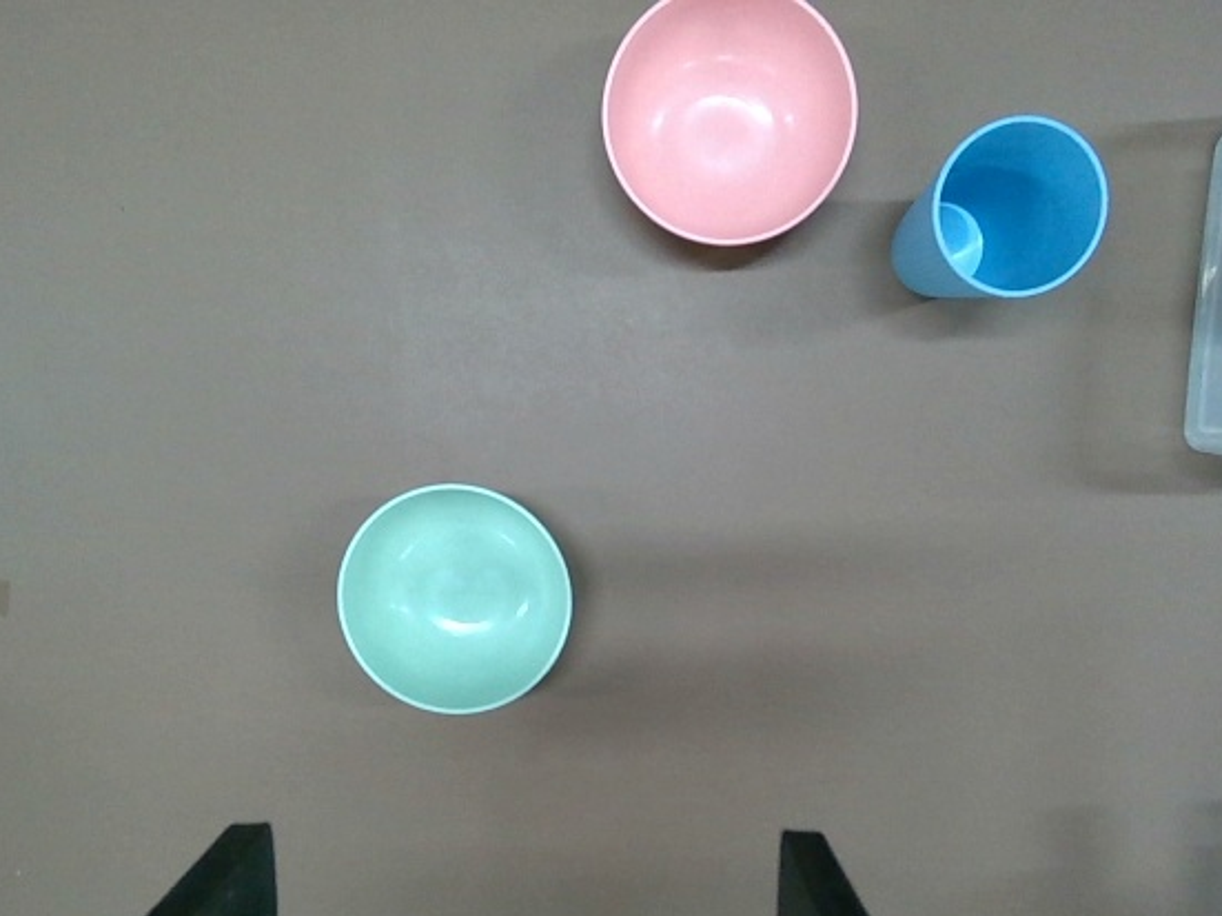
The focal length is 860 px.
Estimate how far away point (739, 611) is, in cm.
54.3
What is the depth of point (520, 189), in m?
0.51
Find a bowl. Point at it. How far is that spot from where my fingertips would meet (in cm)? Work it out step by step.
Where the fingertips would meet: pixel (534, 848), depth ≈ 16.4 cm
Bowl: pixel (455, 582), depth ≈ 53.9 cm
Forward = object depth - fingertip depth = 53.9 - 16.4 = 37.5 cm
Right of the fingertips ≈ -7.4 cm
Down from the fingertips ≈ -3.1 cm
Straight-line distance = √(forward² + right² + down²) = √(37.5² + (-7.4)² + (-3.1)²) = 38.3 cm
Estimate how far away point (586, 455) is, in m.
0.53
